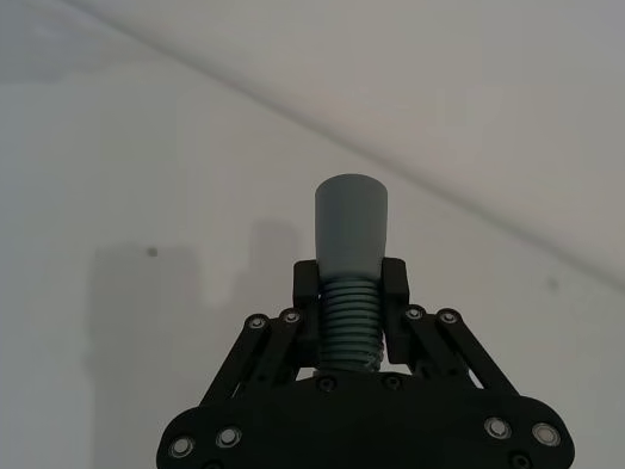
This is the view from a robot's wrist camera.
<question>hey which is further back, pixel x=444, y=421 or pixel x=530, y=97</question>
<answer>Pixel x=530, y=97.</answer>
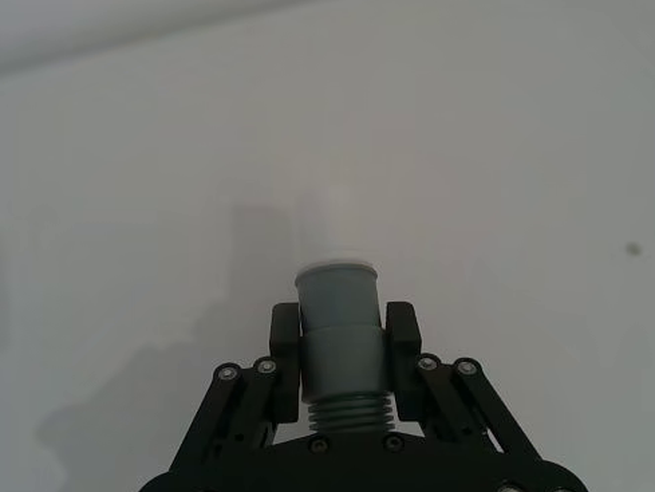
<question>hey which is further back, pixel x=243, y=314 or pixel x=419, y=372</question>
<answer>Pixel x=243, y=314.</answer>
